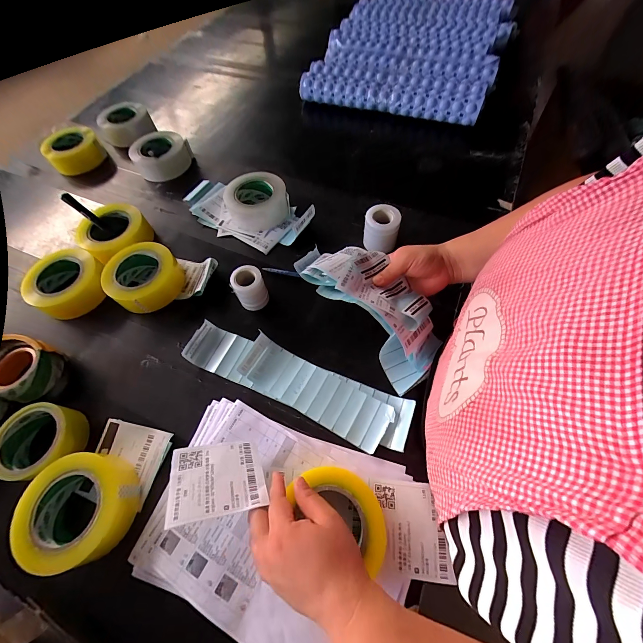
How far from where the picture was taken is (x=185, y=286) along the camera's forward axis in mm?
562

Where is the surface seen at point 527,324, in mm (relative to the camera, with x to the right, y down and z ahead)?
(153, 2, 226)

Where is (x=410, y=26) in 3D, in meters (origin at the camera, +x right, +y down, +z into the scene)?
(0.283, -0.938, 0.966)

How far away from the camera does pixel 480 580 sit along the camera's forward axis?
200 millimetres

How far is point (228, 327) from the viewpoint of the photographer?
0.516 metres

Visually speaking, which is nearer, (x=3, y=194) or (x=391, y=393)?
(x=391, y=393)

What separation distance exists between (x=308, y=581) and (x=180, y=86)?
1.229m

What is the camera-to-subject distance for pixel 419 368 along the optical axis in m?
0.461

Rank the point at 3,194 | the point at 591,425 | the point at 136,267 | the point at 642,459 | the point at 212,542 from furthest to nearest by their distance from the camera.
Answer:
the point at 3,194, the point at 136,267, the point at 212,542, the point at 591,425, the point at 642,459

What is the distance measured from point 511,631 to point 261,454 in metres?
0.310

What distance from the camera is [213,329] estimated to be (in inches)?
19.93

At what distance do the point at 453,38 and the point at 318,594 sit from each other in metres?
1.306

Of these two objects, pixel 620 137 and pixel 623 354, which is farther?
pixel 620 137

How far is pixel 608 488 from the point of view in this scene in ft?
0.474

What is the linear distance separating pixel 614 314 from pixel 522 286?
77 mm

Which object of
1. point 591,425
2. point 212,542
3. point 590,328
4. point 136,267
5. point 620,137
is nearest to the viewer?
point 591,425

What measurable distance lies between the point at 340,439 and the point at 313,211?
40.9 centimetres

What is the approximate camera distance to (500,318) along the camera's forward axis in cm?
25.7

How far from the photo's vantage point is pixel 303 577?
26.4 centimetres

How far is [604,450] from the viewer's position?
154 mm

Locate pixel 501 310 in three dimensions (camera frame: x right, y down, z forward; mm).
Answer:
(152, -9, 257)

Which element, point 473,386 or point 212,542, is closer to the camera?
point 473,386

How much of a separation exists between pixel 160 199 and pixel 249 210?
0.248 metres
